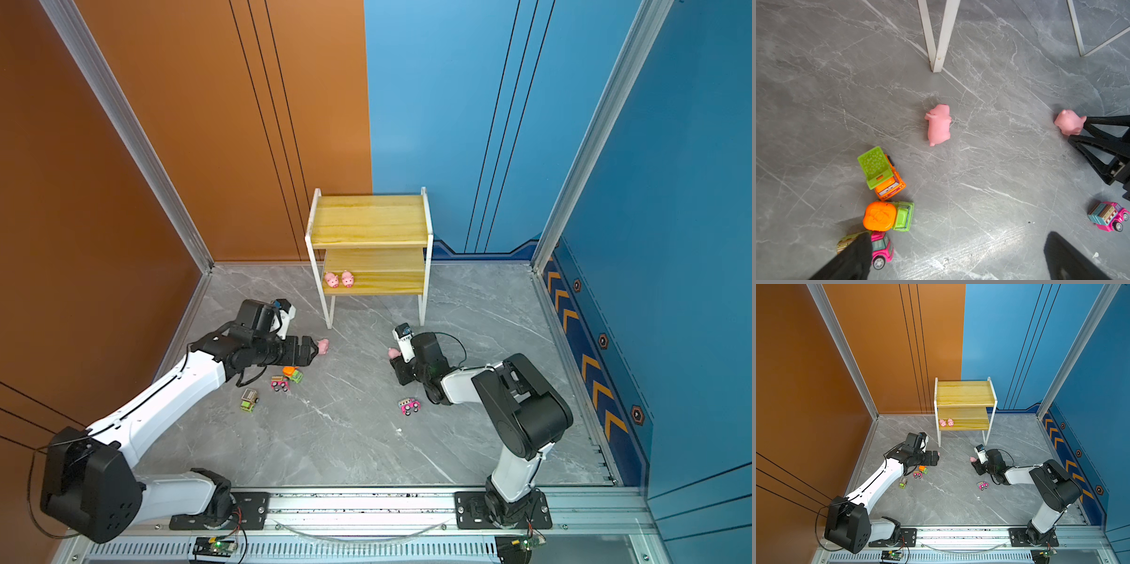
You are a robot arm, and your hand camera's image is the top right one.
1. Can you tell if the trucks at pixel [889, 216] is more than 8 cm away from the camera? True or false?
True
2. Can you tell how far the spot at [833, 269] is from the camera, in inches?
2.8 in
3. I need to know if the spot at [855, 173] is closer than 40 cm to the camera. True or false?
True
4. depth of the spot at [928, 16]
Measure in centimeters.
25.5 cm
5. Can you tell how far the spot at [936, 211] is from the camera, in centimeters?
22.6 cm
